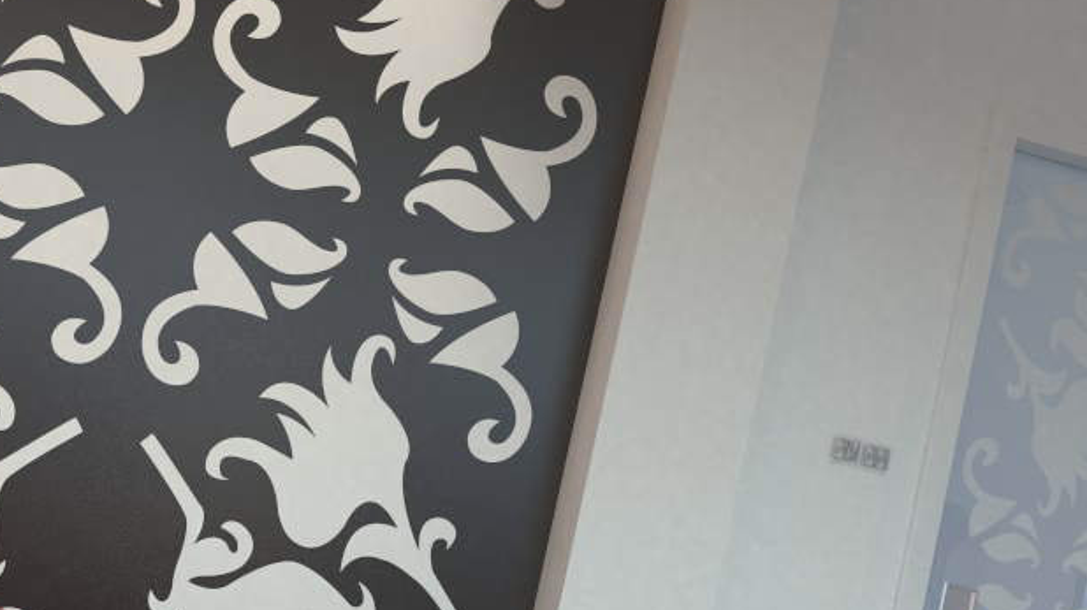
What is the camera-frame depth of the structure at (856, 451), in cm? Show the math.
Edge pixels: (831, 447), (889, 460)
Actual size parallel to the image plane: about 16.2 cm
Apparent size = sqrt((889 - 831)^2 + (460 - 447)^2) = 59 px
Focal length: about 1560 px
Depth = focal length * actual size / apparent size = 1560 * 16.2 / 59 = 428.3 cm
